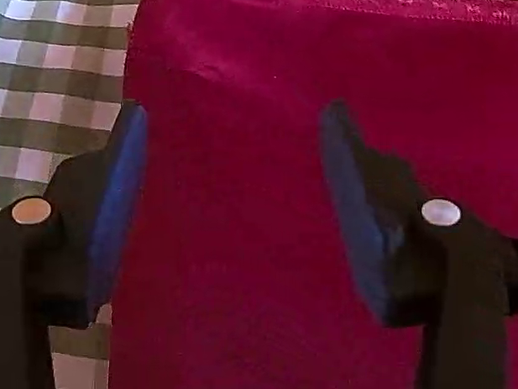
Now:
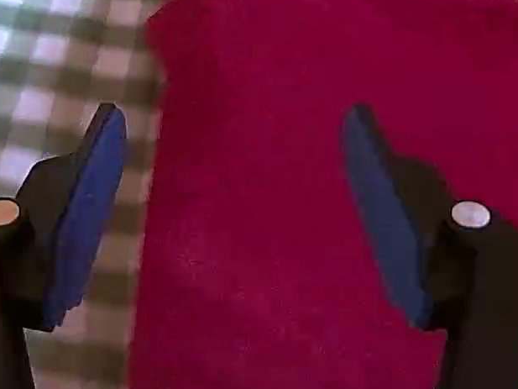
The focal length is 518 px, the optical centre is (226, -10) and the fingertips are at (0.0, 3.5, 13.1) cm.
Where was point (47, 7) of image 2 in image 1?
[41, 63]
